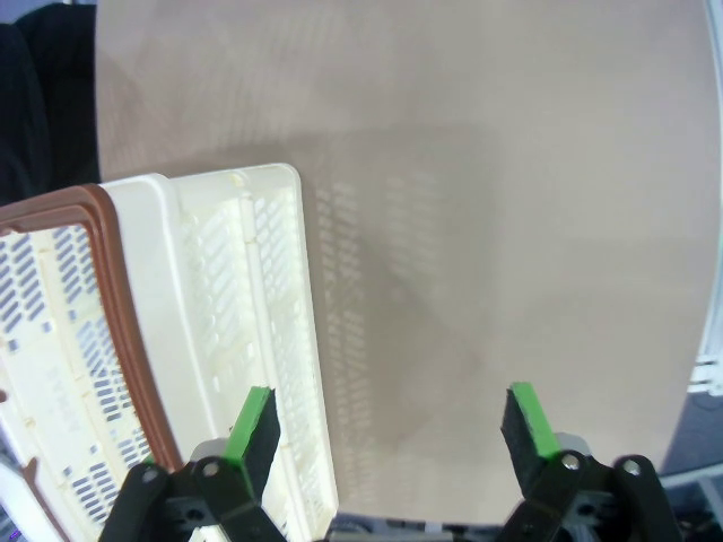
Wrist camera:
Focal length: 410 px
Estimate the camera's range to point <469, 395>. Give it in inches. about 13.5 in
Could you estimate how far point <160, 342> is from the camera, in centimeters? about 16.5 cm
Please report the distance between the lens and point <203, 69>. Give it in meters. about 0.313 m
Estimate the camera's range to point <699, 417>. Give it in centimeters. about 112.8 cm
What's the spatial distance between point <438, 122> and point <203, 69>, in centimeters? about 21.1 cm
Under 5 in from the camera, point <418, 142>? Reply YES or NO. NO
